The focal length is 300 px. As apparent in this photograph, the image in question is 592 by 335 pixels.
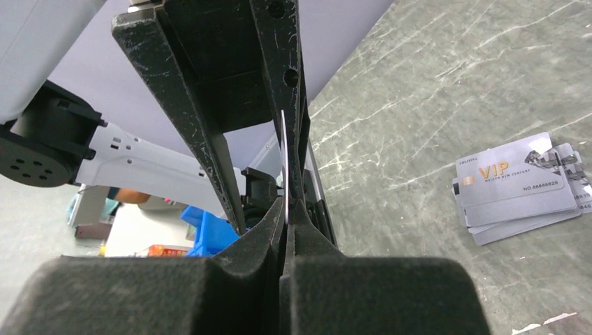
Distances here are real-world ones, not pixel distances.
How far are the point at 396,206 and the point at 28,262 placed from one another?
3163 millimetres

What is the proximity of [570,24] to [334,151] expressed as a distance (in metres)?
0.34

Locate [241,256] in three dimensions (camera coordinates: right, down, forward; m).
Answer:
(-0.016, 0.023, 0.078)

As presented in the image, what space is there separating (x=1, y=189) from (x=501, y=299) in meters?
3.56

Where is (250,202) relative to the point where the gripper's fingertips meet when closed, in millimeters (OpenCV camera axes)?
(-66, 32, 282)

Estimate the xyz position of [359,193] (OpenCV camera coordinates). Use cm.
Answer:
(8.8, 4.1, 45.6)

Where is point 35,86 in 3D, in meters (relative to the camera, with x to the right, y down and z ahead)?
(-0.230, -0.069, 0.259)

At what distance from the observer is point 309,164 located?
592 mm

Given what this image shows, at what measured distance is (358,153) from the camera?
48.7 cm

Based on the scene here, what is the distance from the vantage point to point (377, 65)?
1.698 feet

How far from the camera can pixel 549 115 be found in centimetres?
28.2

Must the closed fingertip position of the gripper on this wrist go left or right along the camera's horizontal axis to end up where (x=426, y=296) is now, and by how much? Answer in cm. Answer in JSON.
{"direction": "right", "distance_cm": 1.8}

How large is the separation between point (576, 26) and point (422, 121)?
17.0 centimetres

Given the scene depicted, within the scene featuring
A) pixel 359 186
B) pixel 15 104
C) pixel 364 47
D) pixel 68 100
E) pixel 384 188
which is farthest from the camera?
pixel 364 47

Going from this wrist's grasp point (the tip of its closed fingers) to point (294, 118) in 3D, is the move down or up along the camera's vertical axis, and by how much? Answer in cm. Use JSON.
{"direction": "up", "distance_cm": 4.4}

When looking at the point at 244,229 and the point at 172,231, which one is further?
the point at 172,231

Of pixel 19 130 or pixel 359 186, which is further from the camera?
pixel 359 186

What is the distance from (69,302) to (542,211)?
0.32 m

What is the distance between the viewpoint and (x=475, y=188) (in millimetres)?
304

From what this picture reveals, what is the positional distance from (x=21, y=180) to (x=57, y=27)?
18.6 cm

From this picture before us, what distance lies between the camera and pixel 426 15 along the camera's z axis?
45.7 centimetres

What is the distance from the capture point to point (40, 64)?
243 millimetres

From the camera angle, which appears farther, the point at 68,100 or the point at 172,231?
the point at 172,231

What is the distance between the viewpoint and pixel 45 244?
2.54 meters

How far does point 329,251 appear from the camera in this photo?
0.269 feet

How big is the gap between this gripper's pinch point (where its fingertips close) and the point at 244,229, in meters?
0.04

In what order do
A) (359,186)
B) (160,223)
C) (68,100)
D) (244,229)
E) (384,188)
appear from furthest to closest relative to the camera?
(160,223) → (359,186) → (384,188) → (68,100) → (244,229)
